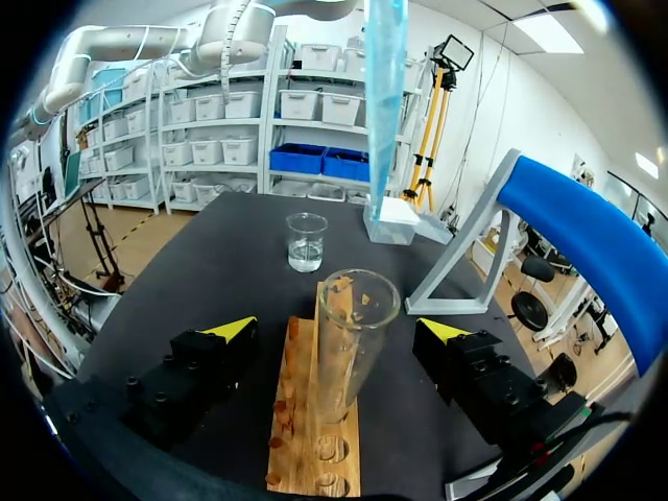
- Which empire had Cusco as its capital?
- The Inca Empire
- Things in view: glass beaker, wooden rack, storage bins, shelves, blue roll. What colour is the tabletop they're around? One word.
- Black
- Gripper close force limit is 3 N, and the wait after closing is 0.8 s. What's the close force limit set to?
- The gripper close force limit is 3 N.
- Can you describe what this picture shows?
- A wrist-camera view of a gripper with yellow-tipped fingers either side of a clear glass vessel by a wooden rack on a dark table, with a beaker and shelves of bins behind.
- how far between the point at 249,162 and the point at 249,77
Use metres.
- roughly 0.81 meters
